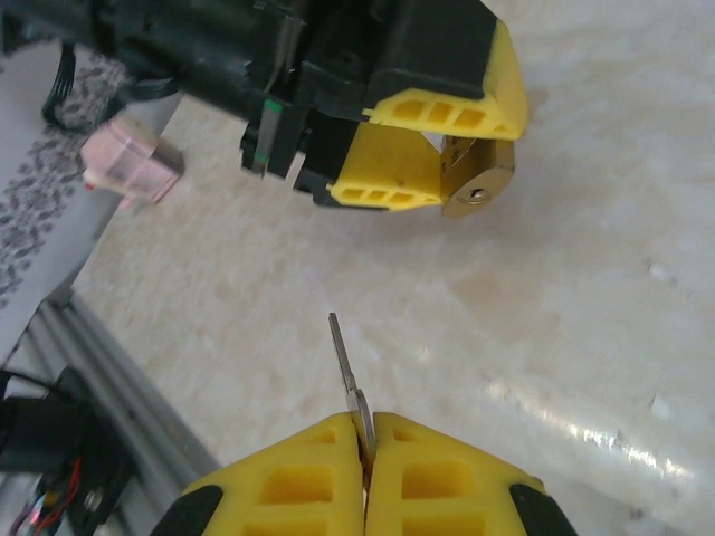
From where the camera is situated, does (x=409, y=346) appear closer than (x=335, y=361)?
Yes

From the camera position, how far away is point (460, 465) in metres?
0.070

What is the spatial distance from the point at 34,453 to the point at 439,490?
15.89 inches

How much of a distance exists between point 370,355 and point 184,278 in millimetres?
235

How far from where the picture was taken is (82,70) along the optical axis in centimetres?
59.5

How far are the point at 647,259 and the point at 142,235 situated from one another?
49.3 centimetres

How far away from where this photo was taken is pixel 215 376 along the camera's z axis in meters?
0.324

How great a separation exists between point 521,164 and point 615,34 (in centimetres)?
8.7

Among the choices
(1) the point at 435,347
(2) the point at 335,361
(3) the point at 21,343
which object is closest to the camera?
(1) the point at 435,347

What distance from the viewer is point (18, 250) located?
593 millimetres

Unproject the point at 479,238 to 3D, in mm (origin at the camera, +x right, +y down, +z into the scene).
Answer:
(66, -19, 237)

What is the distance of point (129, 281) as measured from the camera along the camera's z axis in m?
0.478

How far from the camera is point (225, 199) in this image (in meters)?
0.421

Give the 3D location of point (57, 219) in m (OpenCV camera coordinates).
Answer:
(-0.425, -0.075, 0.616)

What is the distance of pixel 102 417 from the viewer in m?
0.388

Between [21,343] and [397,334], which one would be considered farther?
[21,343]

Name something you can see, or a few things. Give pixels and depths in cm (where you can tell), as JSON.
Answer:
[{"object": "padlock", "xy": [478, 184], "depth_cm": 17.8}, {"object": "pink block", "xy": [125, 165], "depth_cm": 47.0}, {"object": "thin silvery key", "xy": [344, 362]}]

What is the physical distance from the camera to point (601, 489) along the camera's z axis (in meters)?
0.162
